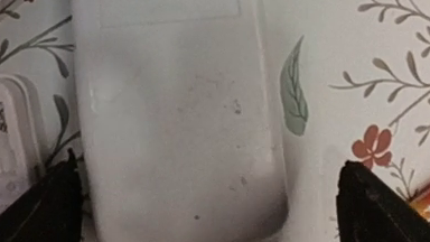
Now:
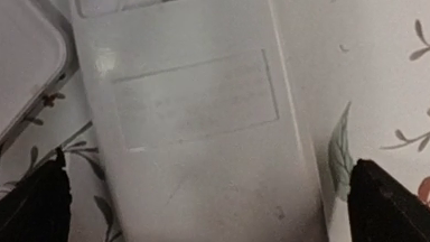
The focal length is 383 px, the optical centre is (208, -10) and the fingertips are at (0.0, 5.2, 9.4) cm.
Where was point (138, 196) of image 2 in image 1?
[103, 76]
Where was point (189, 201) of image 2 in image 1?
[151, 83]
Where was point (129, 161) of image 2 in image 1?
[100, 37]
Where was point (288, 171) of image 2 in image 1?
[246, 67]
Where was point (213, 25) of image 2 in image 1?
out of view
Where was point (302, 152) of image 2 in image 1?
[261, 51]
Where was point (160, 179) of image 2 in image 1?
[126, 58]
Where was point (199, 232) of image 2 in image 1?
[157, 117]
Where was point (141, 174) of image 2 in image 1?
[109, 51]
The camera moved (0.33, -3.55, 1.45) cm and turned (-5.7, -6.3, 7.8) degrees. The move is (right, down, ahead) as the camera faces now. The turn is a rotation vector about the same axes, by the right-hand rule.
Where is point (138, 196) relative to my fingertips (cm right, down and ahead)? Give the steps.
Same point in image 1: (103, 76)
Lens distortion: too large to triangulate
Depth by eye ~ 8.5 cm
Right of the camera ~ -1.7 cm
Down from the camera ~ 5.1 cm
Offset = (right, down, depth) - fingertips = (-1.7, 5.1, 8.5) - (0.0, 5.2, 9.4) = (-1.7, -0.1, -0.9) cm
If I closed now, would that point be between the fingertips? yes
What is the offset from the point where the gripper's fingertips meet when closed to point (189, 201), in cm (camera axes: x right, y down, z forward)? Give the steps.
Same point in image 1: (151, 83)
Lens distortion: too large to triangulate
Depth by eye ~ 8.5 cm
Right of the camera ~ -0.5 cm
Down from the camera ~ 5.2 cm
Offset = (right, down, depth) - fingertips = (-0.5, 5.2, 8.5) - (0.0, 5.2, 9.4) = (-0.5, 0.0, -0.9) cm
If I closed now, would that point be between the fingertips? yes
